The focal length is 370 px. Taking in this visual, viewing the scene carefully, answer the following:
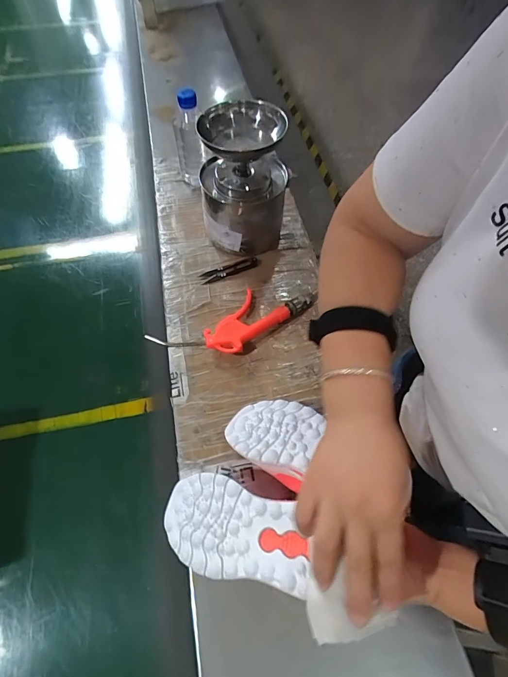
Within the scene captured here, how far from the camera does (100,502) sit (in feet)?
1.546

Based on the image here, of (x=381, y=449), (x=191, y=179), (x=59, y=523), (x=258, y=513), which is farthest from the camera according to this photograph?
(x=191, y=179)

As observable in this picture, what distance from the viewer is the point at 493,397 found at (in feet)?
0.739

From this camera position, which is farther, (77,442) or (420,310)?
(77,442)

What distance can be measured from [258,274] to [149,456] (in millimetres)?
339

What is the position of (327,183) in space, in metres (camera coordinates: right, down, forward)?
(0.420, -0.891, 2.103)

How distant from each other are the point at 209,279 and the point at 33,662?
0.527m

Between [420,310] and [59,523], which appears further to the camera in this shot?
[59,523]

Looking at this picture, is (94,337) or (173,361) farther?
(94,337)

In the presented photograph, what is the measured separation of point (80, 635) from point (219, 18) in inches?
78.28

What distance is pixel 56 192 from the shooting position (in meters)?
0.836

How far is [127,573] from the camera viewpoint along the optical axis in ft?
1.416

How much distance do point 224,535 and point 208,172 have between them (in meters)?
0.529

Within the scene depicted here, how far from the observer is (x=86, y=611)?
41.3 cm

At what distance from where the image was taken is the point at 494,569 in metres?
0.317

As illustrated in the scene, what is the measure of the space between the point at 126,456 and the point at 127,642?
202 mm

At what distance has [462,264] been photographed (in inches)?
9.75

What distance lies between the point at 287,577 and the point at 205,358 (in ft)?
0.991

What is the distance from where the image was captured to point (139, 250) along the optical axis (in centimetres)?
69.9

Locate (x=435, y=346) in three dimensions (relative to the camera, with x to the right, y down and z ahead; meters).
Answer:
(0.137, 0.006, 0.276)

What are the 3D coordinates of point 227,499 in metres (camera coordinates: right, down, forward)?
(-0.027, 0.164, 0.375)

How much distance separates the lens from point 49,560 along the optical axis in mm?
435

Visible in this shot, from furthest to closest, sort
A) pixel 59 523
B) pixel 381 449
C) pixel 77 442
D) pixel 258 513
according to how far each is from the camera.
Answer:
pixel 77 442
pixel 59 523
pixel 258 513
pixel 381 449
